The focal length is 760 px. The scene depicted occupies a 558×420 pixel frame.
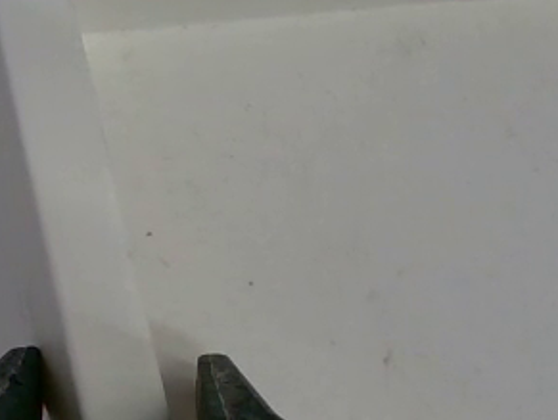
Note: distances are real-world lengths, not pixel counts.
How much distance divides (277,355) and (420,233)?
0.160ft

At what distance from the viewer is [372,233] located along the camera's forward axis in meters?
0.179

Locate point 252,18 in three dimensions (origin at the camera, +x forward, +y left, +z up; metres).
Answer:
(0.186, 0.007, 0.045)

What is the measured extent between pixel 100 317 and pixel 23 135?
0.033m

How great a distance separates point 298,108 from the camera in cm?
18.3

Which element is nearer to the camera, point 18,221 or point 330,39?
point 18,221

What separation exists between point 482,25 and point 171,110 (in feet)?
0.306

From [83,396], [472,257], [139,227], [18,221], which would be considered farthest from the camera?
[472,257]

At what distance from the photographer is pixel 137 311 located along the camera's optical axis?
0.121 metres

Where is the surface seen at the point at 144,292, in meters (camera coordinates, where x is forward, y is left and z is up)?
(0.152, 0.027, -0.017)

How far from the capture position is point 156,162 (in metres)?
0.163

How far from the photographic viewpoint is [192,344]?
0.152 meters

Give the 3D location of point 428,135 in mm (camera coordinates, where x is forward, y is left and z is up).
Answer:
(196, -36, 18)

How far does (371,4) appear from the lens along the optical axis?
20.0 centimetres

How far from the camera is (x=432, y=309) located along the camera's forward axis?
179 millimetres

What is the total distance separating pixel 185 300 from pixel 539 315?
8.9 centimetres

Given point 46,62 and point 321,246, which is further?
point 321,246

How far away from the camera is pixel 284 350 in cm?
16.0

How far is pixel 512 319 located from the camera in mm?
187

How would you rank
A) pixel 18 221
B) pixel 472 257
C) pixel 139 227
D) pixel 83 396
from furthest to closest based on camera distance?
pixel 472 257
pixel 139 227
pixel 18 221
pixel 83 396

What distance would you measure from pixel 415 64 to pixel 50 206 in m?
0.113

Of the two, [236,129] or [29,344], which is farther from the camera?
[236,129]
